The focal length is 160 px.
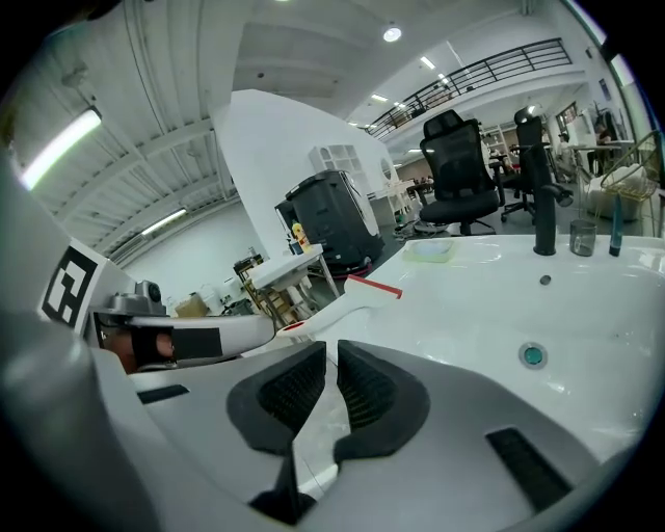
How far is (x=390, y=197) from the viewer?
3211mm

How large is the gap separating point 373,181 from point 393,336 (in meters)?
3.699

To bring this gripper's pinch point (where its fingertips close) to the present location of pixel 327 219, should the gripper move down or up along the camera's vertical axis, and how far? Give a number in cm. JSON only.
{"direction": "up", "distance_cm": 45.9}

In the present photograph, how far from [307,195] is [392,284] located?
1.348m

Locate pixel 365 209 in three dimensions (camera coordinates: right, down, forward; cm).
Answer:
(38.7, -59.9, 165.1)

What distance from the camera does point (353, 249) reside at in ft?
4.739

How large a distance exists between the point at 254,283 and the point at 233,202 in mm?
4428

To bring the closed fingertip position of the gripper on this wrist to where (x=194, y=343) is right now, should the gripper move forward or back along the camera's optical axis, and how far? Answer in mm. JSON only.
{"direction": "back", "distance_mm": 32}

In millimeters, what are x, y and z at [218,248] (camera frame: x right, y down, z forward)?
(-3176, -430, 3944)

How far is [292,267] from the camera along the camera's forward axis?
920mm

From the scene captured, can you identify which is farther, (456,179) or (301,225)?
(301,225)

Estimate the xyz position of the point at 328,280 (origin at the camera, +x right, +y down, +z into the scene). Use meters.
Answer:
(-0.008, 0.112, 1.080)

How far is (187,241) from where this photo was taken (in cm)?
341.4

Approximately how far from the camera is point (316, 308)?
4.475 feet

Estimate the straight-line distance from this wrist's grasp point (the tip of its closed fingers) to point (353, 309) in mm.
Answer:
178

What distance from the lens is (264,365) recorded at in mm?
70

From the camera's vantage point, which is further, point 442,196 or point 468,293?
point 442,196

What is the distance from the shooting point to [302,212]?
1.528 metres

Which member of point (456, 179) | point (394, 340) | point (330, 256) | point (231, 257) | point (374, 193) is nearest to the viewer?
point (394, 340)

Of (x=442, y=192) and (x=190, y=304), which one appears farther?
(x=190, y=304)

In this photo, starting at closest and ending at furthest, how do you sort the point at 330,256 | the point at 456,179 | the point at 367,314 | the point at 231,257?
the point at 367,314 → the point at 456,179 → the point at 330,256 → the point at 231,257

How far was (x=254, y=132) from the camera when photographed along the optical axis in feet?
6.198

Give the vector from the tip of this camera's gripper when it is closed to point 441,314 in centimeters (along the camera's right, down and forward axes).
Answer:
(15.7, 1.5, 7.5)

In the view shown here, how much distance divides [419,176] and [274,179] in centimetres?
550.4

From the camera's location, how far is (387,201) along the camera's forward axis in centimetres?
295.2

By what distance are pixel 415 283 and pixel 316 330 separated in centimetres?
20.0

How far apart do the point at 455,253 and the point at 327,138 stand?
3.434m
